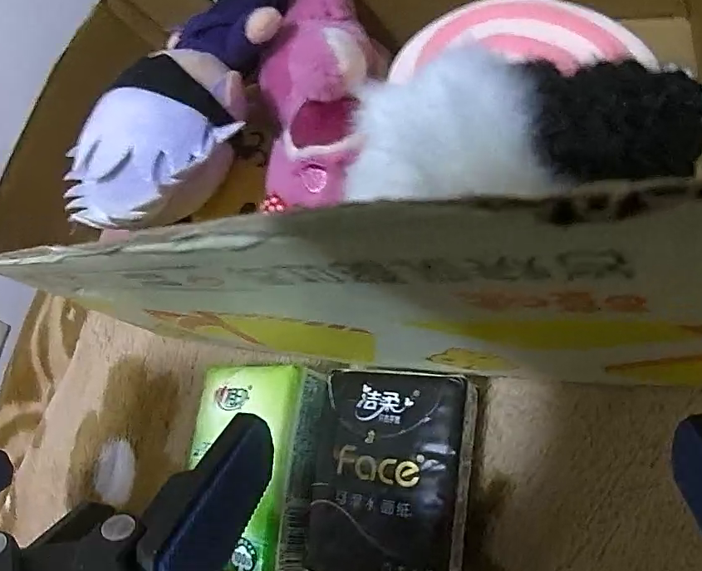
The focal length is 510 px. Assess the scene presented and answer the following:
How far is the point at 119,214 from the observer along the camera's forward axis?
0.146 metres

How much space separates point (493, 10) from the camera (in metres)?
0.122

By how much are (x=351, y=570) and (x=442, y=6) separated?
0.201m

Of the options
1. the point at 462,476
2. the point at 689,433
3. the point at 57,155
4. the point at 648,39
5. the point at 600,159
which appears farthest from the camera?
the point at 57,155

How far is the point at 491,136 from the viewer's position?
65 mm

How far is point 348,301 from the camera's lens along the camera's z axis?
0.276 ft

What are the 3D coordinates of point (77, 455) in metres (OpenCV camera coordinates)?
(-0.167, 0.097, 0.261)

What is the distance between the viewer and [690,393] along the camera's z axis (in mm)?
113

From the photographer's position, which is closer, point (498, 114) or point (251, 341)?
point (498, 114)

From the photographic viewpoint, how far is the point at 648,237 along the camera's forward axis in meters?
0.041

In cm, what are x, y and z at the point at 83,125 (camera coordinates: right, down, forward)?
(-12.8, -7.1, 20.7)

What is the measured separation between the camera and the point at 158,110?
144mm

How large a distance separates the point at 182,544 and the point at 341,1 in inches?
6.86

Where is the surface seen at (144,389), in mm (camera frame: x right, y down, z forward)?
(-109, 52, 247)

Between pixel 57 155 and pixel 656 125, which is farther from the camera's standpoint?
pixel 57 155

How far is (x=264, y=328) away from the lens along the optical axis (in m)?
0.130

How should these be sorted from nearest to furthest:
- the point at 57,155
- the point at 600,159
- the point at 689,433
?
the point at 600,159 → the point at 689,433 → the point at 57,155

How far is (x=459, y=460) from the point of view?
0.420 feet

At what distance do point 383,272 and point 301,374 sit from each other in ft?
0.338

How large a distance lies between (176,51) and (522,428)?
16.5 centimetres

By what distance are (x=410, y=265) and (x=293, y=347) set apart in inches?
3.96

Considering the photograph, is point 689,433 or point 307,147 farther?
point 307,147

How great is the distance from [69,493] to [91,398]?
59mm
